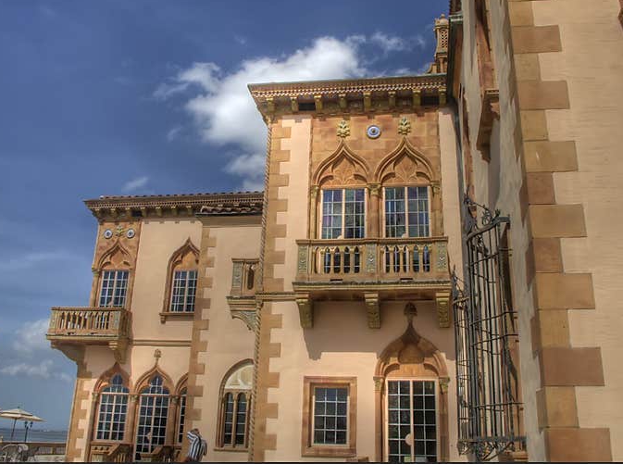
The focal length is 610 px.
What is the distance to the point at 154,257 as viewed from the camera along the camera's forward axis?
25.9 meters

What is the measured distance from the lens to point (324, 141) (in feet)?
57.3

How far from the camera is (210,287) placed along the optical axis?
22.1m

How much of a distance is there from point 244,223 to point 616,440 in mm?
17998

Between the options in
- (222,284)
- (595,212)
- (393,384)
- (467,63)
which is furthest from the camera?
(222,284)

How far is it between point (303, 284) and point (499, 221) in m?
8.03

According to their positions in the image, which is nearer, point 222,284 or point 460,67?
point 460,67

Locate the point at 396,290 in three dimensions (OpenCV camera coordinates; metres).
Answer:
(2.09, 1.43, 15.02)

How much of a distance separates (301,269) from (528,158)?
9.64 metres

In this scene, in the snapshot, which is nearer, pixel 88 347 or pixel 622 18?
pixel 622 18

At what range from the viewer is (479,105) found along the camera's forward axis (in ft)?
32.8

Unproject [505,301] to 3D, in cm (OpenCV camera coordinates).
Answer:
(252, 90, 790)

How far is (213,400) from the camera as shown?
20.4 metres

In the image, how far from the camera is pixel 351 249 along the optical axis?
15712mm

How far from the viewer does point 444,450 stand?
1450cm

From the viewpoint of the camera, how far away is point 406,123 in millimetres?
17294

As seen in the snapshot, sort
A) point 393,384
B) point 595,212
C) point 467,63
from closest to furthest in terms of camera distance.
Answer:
point 595,212, point 467,63, point 393,384

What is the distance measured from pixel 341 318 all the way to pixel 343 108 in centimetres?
606

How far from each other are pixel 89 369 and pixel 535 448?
860 inches

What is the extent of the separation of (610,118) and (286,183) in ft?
36.9

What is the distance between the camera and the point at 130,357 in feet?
80.4

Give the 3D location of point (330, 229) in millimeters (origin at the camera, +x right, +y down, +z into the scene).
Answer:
(503, -77, 16635)

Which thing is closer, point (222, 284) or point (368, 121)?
point (368, 121)
